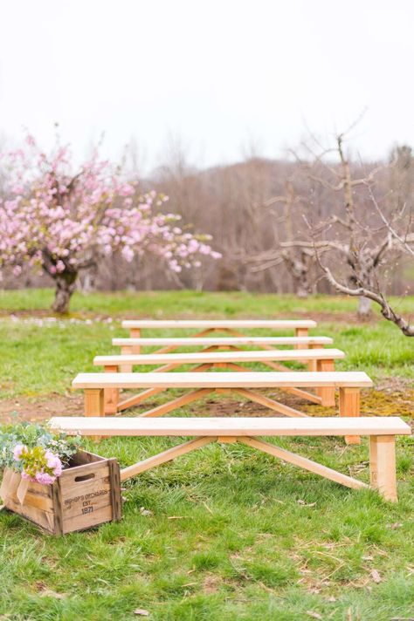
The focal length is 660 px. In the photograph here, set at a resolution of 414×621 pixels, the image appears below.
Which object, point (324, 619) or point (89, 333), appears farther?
point (89, 333)

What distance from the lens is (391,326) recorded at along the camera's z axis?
10148 millimetres

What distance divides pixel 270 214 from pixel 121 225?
53.6ft

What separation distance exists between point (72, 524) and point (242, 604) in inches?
42.1

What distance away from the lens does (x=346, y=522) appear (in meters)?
3.62

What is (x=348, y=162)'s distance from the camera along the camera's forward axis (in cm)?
1002

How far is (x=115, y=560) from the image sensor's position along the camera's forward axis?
318cm

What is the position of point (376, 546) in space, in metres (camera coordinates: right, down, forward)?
(0.87, 1.22, 3.40)

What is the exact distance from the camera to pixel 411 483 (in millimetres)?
4227

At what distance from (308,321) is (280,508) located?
3.90 meters

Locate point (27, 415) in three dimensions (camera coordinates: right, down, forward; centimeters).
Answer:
(-162, 95, 596)

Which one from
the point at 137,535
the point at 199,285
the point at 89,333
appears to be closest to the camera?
the point at 137,535

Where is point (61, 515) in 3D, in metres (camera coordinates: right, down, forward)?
(-0.76, 1.07, 3.43)

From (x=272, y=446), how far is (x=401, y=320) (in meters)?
1.71

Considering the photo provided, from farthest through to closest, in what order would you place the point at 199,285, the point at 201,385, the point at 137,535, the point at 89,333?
the point at 199,285 > the point at 89,333 > the point at 201,385 > the point at 137,535

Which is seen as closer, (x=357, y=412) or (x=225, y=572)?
(x=225, y=572)

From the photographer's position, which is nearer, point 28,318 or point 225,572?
point 225,572

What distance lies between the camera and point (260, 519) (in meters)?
3.66

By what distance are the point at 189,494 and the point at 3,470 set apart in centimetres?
118

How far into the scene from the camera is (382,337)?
29.4 feet

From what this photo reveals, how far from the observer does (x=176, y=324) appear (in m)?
7.51

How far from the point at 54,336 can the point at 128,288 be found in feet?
58.8

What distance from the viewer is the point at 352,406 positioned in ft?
16.4
